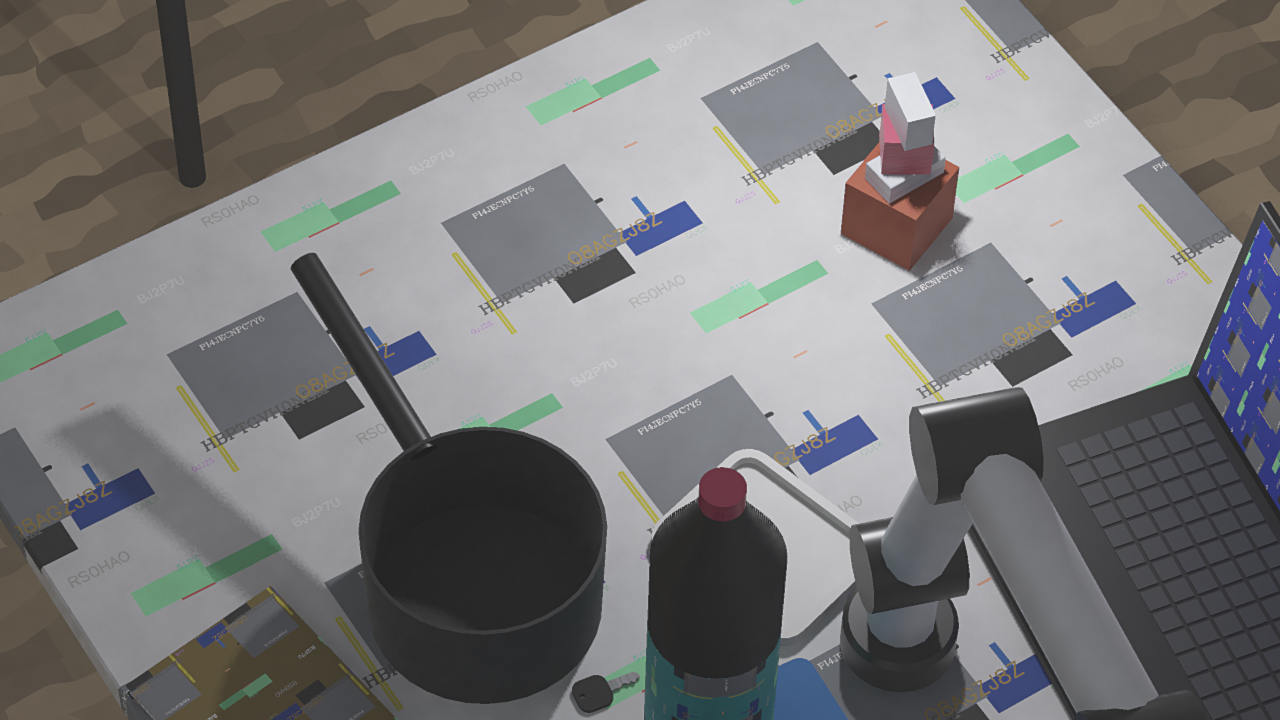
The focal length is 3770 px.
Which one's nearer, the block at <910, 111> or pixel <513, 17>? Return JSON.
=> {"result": "block at <910, 111>"}
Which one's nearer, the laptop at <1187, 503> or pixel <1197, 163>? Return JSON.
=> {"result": "laptop at <1187, 503>"}
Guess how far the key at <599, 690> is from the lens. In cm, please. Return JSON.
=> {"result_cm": 261}
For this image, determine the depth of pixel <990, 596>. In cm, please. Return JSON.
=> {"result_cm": 266}
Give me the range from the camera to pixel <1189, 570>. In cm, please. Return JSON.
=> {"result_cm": 266}
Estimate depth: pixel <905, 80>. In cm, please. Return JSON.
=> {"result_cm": 274}
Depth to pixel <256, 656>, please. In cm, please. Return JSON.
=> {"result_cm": 261}
